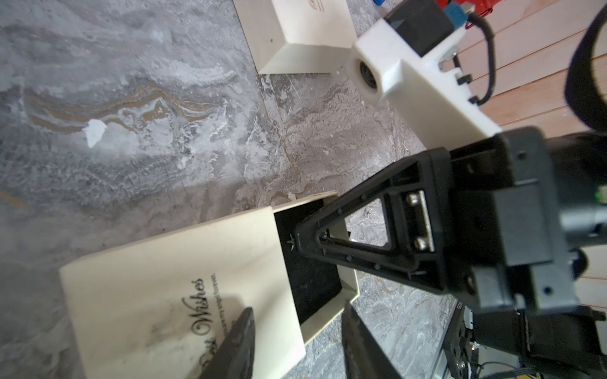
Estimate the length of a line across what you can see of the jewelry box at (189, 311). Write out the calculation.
Physical size ≈ 14.2 cm
Opposite edges: (75, 340), (354, 272)
Size in pixels = √((354 − 75)² + (340 − 272)²) = 287 px
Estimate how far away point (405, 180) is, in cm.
10.9
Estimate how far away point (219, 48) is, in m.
0.14
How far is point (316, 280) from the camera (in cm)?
14.5
